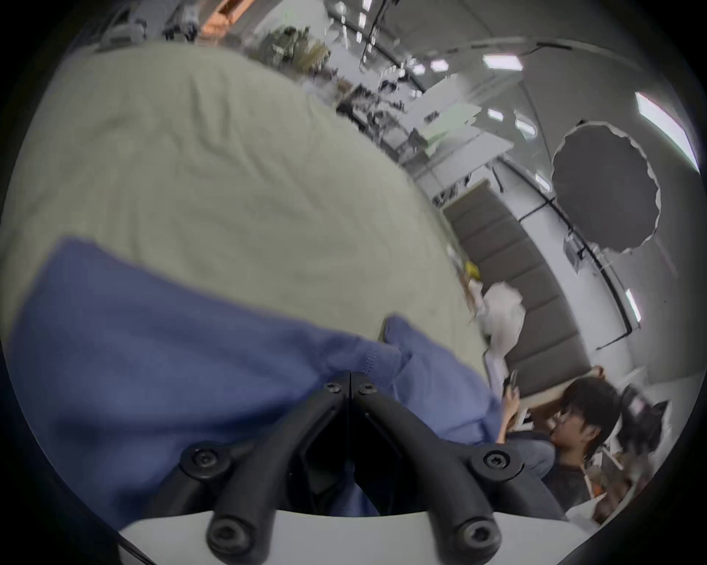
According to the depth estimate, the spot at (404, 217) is 18.6 inches from the camera.
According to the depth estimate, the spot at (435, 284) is 16.4 inches from the camera.
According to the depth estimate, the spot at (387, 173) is 23.5 inches from the camera.
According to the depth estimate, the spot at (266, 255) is 5.6 inches from the camera.
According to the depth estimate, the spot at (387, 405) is 2.9 inches from the camera.
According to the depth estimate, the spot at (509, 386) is 19.4 inches from the camera.
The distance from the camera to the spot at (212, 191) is 5.0 inches.
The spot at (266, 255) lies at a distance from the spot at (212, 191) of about 2.7 inches.
